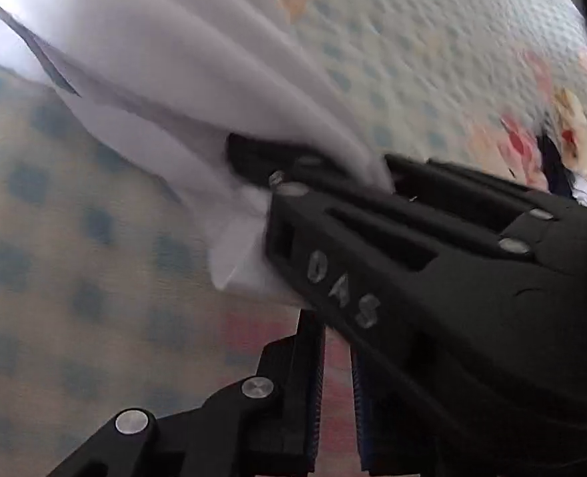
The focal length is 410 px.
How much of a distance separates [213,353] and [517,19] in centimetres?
74.7

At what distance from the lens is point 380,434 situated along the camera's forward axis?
0.065m

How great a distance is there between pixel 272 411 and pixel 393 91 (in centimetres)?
24.4

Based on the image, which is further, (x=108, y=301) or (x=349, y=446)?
(x=349, y=446)

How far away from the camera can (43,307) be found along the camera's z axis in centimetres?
11.3

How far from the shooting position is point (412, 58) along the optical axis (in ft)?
0.988

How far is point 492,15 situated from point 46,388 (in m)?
0.674

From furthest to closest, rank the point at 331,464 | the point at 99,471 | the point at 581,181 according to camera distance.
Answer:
the point at 581,181
the point at 331,464
the point at 99,471

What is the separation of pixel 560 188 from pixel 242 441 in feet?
1.493

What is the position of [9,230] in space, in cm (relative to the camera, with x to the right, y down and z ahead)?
(-9.4, 0.0, 11.2)

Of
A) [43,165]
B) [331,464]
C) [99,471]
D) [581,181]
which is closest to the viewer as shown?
[99,471]

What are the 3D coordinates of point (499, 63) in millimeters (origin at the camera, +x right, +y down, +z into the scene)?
(257, -217, 435)

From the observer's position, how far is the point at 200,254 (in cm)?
15.1

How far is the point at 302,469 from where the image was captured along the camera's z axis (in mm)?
65

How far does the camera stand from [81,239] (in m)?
0.128

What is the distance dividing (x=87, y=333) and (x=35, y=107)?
0.276 feet

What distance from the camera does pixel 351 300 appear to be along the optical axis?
71mm

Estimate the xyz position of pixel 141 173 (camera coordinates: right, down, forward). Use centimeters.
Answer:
(-5.8, -2.3, 14.7)

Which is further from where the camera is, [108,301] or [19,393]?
[108,301]

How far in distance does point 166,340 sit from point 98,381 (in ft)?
0.094

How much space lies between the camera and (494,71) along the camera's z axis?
411 mm

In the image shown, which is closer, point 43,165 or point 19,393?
point 19,393

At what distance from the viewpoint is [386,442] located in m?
0.063
